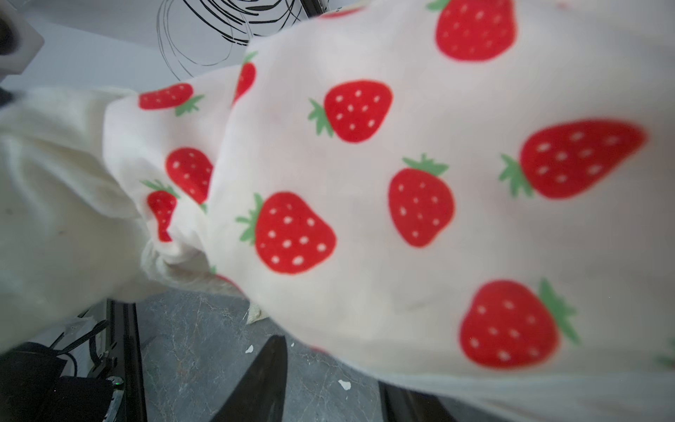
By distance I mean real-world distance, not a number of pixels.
The point at (416, 120) and the point at (98, 158) are 0.100m apart.
Of the two, the point at (98, 158) and the point at (557, 58), the farther is the point at (98, 158).
The camera sees the point at (361, 184) at a depth of 0.064m.
The distance from the camera to the point at (382, 132) is 0.066m.
The scene depth at the point at (262, 331) is 0.263m.
The camera sees the point at (416, 120) at a depth of 0.064m.
The actual distance between the point at (262, 331) and the point at (557, 58) is close to 0.292m.
